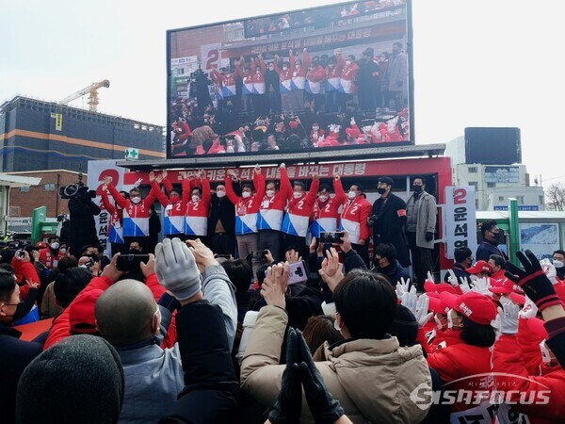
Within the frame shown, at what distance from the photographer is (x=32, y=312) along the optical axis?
13.9ft

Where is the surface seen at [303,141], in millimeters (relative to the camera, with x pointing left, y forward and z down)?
(-511, 10109, -1693)

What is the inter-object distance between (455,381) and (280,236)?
6996 millimetres

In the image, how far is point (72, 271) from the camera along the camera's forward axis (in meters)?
3.47

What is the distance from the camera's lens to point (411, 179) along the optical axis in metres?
9.07

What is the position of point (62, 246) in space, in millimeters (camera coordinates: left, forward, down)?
(5290, 10078, 827)

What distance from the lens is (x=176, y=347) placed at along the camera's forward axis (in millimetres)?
1920

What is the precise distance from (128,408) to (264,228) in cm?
738

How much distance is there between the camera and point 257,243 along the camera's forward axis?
9320 mm

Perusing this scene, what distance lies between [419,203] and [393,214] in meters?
0.65

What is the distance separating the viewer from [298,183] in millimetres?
9094

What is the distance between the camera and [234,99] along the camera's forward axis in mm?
10789

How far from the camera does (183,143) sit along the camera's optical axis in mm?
11125

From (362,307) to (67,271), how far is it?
8.96 ft

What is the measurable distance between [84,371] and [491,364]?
7.41 ft

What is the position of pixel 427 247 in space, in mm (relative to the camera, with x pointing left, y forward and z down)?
(-2835, 8164, 688)

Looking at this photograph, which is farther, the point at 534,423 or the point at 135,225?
the point at 135,225

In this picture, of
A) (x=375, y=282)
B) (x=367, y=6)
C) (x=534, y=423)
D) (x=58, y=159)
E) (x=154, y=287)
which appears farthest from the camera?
(x=58, y=159)

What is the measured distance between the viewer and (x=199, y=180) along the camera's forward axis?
10.2 metres

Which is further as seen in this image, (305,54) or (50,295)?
(305,54)

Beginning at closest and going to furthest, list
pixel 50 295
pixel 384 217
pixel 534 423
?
pixel 534 423 < pixel 50 295 < pixel 384 217

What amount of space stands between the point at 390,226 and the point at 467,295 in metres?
5.40

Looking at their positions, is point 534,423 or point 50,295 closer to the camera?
point 534,423
